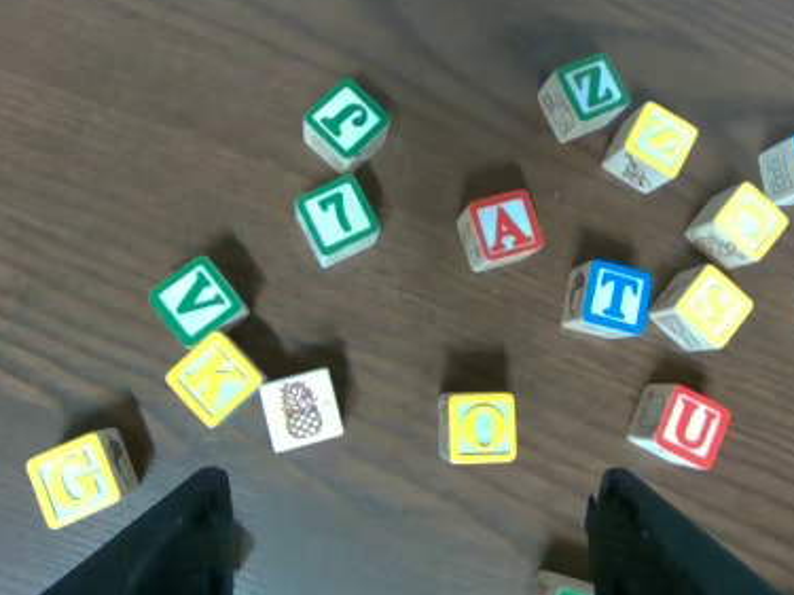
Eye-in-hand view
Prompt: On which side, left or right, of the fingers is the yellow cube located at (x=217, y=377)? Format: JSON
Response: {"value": "left"}

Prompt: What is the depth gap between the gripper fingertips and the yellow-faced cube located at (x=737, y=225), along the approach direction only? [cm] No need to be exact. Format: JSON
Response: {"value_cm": 24}

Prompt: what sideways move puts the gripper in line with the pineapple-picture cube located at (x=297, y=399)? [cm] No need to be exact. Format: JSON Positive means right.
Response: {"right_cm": -5}

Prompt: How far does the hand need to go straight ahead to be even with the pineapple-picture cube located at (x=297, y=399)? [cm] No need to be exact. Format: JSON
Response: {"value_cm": 17}

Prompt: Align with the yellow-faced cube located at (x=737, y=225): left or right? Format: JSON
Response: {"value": "right"}

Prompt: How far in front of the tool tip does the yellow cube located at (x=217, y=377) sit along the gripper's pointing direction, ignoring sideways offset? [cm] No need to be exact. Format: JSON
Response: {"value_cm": 17}

